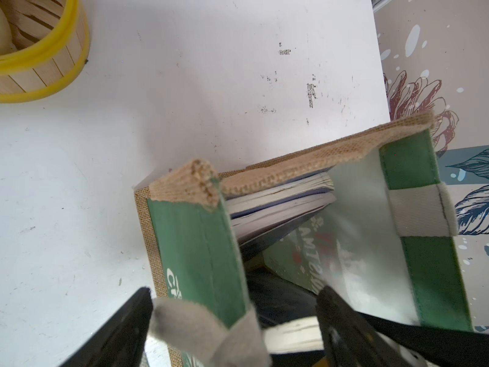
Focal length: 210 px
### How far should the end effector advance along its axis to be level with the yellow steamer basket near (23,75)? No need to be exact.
Looks like 6 in.

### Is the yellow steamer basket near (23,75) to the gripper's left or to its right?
Hmm, left.

